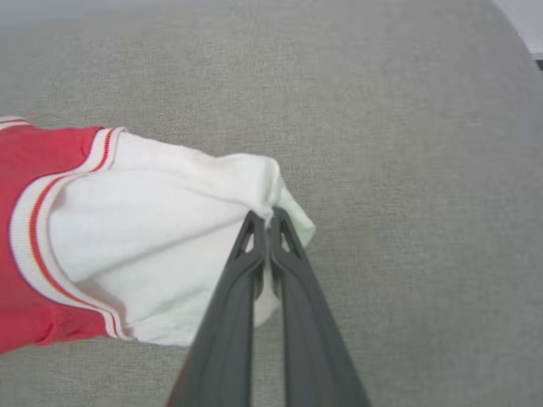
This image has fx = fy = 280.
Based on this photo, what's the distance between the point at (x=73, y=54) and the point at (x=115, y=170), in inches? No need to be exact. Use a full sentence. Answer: The distance from the point at (x=73, y=54) to the point at (x=115, y=170) is 7 inches.
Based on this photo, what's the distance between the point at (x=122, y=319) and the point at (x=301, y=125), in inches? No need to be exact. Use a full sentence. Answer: The distance from the point at (x=122, y=319) to the point at (x=301, y=125) is 7 inches.
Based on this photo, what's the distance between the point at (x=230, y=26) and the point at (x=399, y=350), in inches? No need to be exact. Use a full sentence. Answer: The distance from the point at (x=230, y=26) to the point at (x=399, y=350) is 12 inches.
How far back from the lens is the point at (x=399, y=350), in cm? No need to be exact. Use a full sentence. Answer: Seen from the camera, the point at (x=399, y=350) lies at a depth of 17 centimetres.
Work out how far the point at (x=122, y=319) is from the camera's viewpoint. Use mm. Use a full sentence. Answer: The distance between the lens and the point at (x=122, y=319) is 156 millimetres.
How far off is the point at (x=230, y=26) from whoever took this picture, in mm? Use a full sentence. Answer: From where the picture was taken, the point at (x=230, y=26) is about 256 millimetres away.
